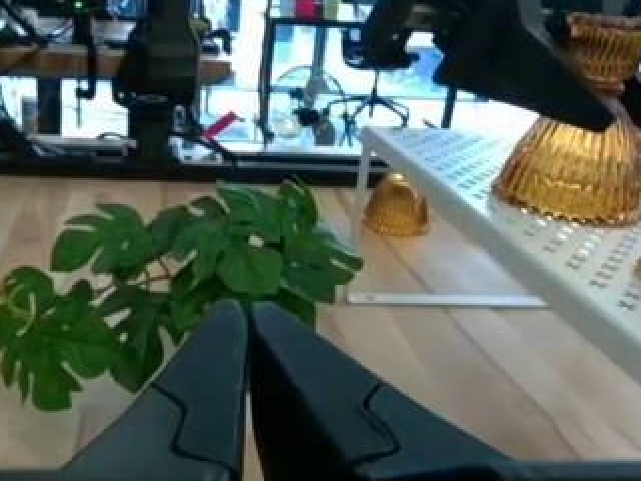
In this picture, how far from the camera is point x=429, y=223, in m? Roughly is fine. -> Roughly 0.71 metres
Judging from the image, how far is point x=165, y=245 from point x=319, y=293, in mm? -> Roughly 88 millimetres
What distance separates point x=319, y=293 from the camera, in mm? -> Roughly 293 millimetres
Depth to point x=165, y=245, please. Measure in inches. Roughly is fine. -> Roughly 13 inches
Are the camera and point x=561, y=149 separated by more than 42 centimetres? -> No
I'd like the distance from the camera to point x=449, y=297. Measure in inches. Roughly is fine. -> Roughly 22 inches
